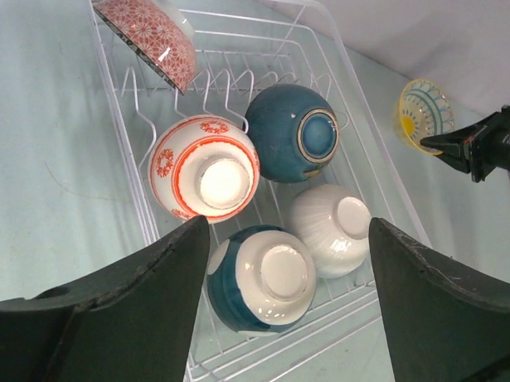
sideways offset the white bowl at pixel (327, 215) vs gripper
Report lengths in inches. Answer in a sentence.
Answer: Seen from the wrist camera, the white bowl at pixel (327, 215) is offset from the fingertips by 1.7 inches to the right.
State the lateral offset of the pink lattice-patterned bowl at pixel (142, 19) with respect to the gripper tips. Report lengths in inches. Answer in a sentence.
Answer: The TCP must translate sideways to align with the pink lattice-patterned bowl at pixel (142, 19), by 5.2 inches to the left.
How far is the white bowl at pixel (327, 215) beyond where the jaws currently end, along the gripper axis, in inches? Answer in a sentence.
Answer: The fingertips would draw level with the white bowl at pixel (327, 215) after a forward move of 5.8 inches.
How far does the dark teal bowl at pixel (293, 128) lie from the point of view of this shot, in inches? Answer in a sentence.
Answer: Measured from the camera, the dark teal bowl at pixel (293, 128) is 15.0 inches away.
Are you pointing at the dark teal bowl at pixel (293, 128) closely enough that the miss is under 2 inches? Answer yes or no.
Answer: No.
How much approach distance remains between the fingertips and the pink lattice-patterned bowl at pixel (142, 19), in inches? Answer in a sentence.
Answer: Only counting the approach direction, the pink lattice-patterned bowl at pixel (142, 19) is forward of the fingertip plane by 9.3 inches.
